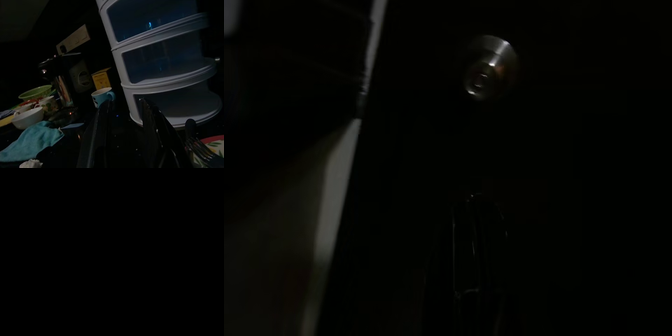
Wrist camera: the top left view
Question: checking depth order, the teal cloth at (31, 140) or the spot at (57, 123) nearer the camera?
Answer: teal cloth at (31, 140)

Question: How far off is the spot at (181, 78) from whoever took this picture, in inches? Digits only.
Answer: 11

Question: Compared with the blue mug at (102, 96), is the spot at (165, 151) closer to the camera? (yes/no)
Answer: Yes

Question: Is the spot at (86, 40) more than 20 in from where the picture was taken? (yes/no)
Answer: Yes

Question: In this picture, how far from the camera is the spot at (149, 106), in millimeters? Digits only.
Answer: 88

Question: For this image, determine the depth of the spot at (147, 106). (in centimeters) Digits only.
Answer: 9

